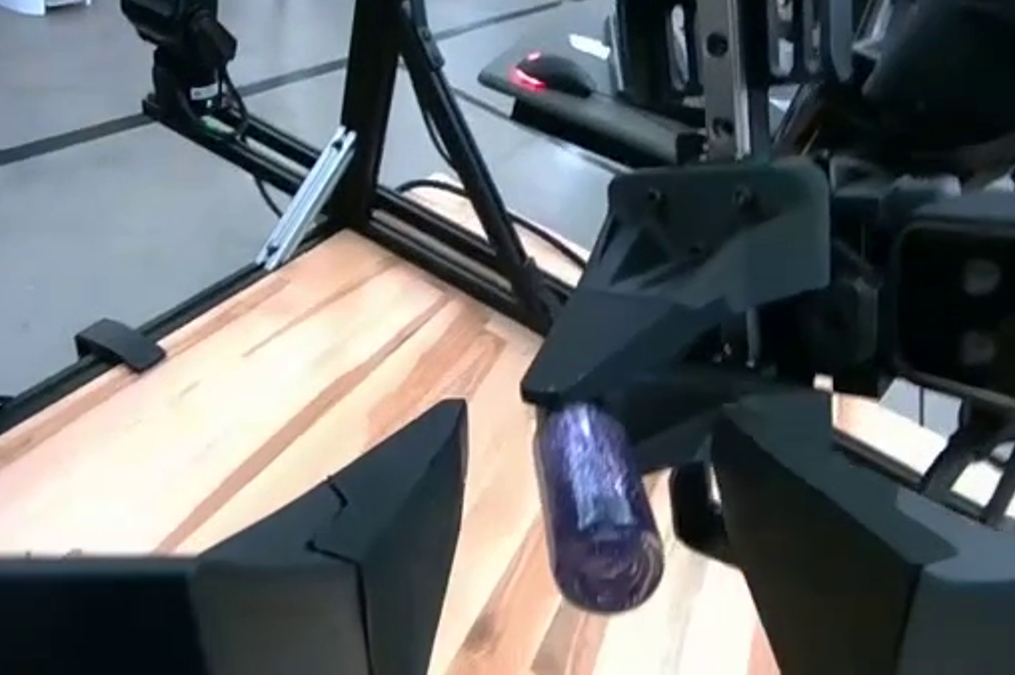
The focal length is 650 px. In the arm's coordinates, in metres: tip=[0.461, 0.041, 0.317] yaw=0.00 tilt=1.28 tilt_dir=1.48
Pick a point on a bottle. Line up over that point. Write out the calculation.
Bottle: pixel (594, 494)
Where the gripper would land: (585, 439)
Gap right in the picture ≈ 0.000 m
Gap up in the picture ≈ -0.013 m
Picture right, in the arm's axes = (cos(yaw), sin(yaw)) = (cos(0.00), sin(0.00)) = (1.000, 0.000)
Picture up, in the arm's axes = (-sin(yaw), cos(yaw)) = (0.000, 1.000)
Move = gap right × picture right + gap up × picture up = 0.000 × (1.000, 0.000) + (-0.013) × (0.000, 1.000) = (0.000, -0.013) m
Target = tip + move = (0.461, 0.041) + (0.000, -0.013) = (0.461, 0.028) m
Distance to move = √(0.000² + (-0.013)²) = 0.013 m
Lined up before moving (within 0.02 m)? 0.013 < 0.02, so yes
